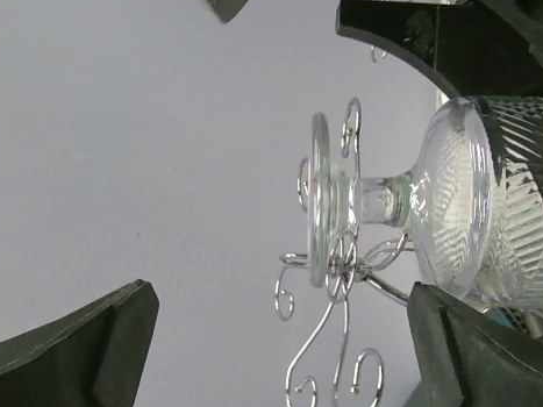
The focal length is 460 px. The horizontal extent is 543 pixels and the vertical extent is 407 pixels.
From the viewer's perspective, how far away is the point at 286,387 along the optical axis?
0.69 m

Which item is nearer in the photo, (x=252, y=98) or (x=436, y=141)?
(x=436, y=141)

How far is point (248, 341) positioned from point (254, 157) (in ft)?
0.97

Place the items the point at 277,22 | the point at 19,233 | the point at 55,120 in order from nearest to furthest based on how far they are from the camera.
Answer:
the point at 19,233 < the point at 55,120 < the point at 277,22

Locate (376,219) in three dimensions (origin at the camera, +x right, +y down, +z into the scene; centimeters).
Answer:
(3.6, 0.5, 15.6)

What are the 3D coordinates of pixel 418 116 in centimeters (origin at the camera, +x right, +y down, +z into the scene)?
(27.9, -16.4, 86.3)

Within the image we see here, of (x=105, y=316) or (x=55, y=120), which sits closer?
(x=105, y=316)

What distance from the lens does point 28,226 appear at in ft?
2.19

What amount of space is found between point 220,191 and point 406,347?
16.11 inches

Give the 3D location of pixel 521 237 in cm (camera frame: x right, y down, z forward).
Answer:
(6.7, 0.9, 11.7)

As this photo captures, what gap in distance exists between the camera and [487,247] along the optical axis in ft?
0.39

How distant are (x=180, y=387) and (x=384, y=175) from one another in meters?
0.49

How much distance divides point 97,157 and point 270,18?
1.278ft

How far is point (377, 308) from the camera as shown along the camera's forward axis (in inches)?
29.79

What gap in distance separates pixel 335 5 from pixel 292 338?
24.27 inches

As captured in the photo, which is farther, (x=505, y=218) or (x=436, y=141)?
(x=436, y=141)

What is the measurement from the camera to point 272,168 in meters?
0.77

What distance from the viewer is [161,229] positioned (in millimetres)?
704

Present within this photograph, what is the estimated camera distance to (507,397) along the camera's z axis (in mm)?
80

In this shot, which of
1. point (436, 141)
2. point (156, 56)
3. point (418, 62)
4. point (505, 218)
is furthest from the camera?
point (156, 56)

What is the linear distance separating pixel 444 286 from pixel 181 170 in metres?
0.63

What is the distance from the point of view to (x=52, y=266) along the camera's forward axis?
0.66 m

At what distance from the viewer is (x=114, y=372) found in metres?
0.12
